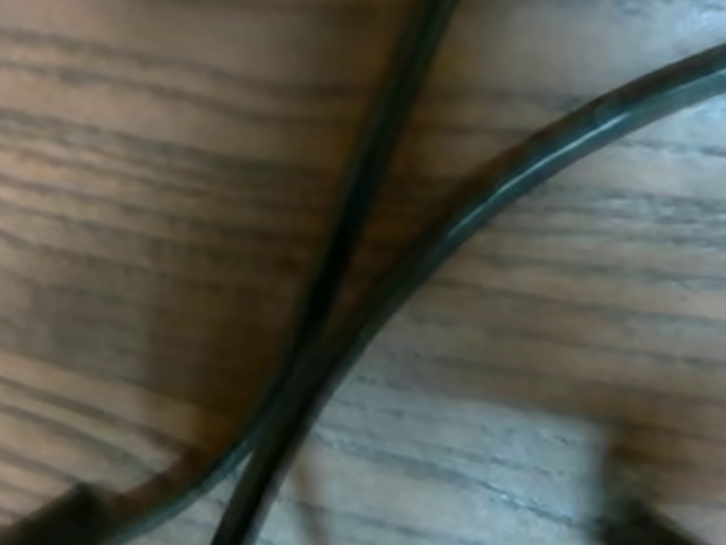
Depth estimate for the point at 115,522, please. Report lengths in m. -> 0.111
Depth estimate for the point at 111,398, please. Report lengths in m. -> 0.104
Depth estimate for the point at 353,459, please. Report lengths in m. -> 0.100
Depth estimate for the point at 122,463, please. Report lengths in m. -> 0.107
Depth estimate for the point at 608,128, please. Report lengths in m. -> 0.080
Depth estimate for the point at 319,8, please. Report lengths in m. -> 0.081
